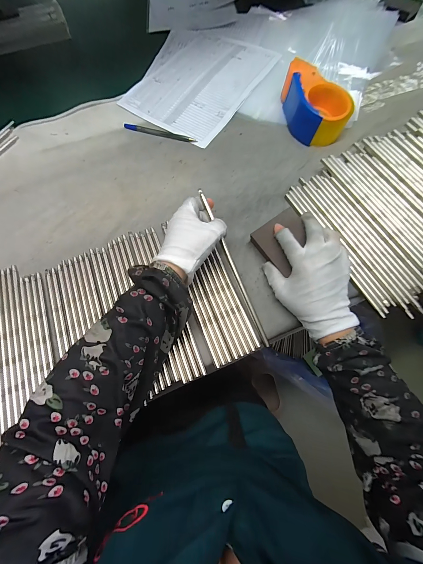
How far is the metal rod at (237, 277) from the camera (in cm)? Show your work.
Opposite edges: (199, 188), (268, 346)
Real span ≈ 22.7 cm
Span in the image = sqrt((268 - 199)^2 + (346 - 188)^2) = 172 px
Focal length ≈ 240 px
Distance = focal length * real span / span in the image = 240 * 22.7 / 172 = 31.7 cm
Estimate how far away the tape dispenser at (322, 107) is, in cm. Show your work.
Opposite edges: (284, 81), (345, 127)
Real span ≈ 13.2 cm
Span in the image = sqrt((345 - 284)^2 + (127 - 81)^2) = 76 px
Distance = focal length * real span / span in the image = 240 * 13.2 / 76 = 41.7 cm
